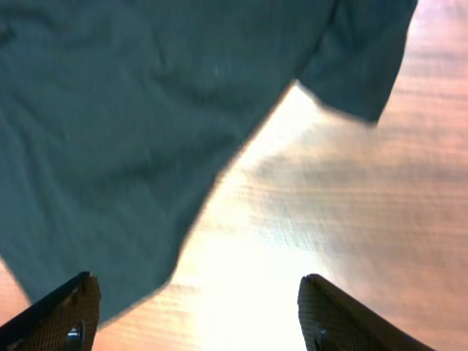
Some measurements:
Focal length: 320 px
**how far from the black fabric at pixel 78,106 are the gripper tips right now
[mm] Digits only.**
199

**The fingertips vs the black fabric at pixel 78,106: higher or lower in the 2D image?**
lower

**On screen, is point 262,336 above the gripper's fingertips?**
no

